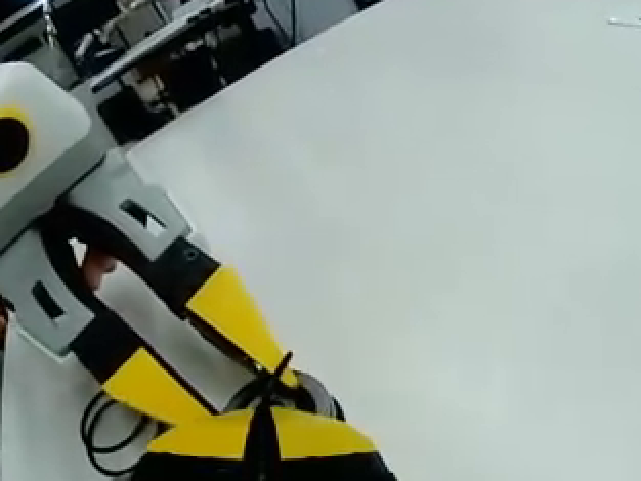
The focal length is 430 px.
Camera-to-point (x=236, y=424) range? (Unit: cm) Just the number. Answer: 9.4
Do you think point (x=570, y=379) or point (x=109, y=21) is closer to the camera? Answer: point (x=570, y=379)
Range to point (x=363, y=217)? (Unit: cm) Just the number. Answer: 23.5
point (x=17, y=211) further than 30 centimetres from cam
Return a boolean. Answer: False
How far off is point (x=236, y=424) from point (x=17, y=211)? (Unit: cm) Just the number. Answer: 13.0
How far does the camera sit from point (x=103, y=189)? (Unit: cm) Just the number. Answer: 16.7
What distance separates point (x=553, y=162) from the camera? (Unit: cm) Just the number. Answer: 20.6
